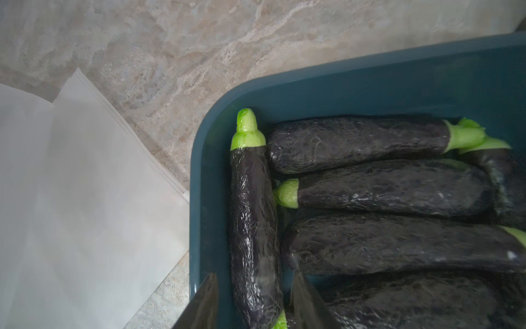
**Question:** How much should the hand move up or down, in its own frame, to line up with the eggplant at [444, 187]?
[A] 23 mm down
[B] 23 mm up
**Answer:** B

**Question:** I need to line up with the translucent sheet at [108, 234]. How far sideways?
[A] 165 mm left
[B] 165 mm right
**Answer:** A

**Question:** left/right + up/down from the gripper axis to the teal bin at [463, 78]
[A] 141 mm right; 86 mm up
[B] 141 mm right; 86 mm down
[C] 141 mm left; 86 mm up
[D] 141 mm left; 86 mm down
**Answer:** A

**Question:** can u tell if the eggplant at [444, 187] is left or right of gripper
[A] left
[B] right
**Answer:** B

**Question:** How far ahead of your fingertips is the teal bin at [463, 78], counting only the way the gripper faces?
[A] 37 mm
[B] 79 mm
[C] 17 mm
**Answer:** B

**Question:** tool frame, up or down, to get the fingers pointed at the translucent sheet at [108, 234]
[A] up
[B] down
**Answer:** B

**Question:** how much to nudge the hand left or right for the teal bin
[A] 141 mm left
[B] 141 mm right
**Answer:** B

